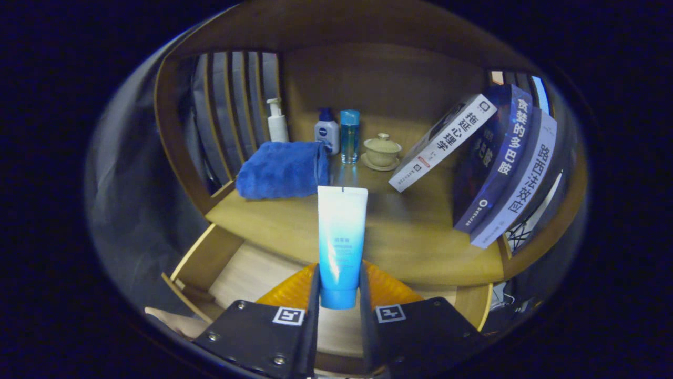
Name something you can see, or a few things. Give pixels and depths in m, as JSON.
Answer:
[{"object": "pulled-open wooden drawer", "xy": [210, 263], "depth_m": 0.243}, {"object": "folded blue towel", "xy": [281, 169], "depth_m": 0.269}, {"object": "white pump bottle", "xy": [276, 121], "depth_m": 0.356}, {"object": "dark blue cap", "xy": [325, 113], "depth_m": 0.357}, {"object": "white-to-blue plastic squeeze tube", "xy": [342, 242], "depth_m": 0.118}, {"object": "saucer", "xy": [382, 169], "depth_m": 0.355}]

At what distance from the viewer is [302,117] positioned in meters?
0.425

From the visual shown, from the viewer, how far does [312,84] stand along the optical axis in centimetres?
34.8

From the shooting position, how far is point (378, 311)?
0.209ft

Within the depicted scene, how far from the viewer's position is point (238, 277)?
0.273 metres

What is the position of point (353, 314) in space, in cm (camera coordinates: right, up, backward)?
(2.2, -23.5, -23.2)

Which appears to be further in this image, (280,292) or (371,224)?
(371,224)

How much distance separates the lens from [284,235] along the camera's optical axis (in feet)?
0.768

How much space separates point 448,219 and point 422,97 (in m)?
0.307

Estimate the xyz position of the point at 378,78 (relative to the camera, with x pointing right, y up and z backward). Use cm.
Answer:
(8.5, 31.0, -29.7)

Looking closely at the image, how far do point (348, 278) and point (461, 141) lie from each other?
0.242 m

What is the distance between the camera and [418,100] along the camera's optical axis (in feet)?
1.009

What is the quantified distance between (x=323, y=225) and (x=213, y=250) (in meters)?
0.290

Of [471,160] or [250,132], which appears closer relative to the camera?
[471,160]

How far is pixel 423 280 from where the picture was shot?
173 mm

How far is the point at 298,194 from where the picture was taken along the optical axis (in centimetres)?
29.2

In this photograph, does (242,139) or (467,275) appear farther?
(242,139)

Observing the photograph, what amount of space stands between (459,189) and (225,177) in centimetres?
76.2
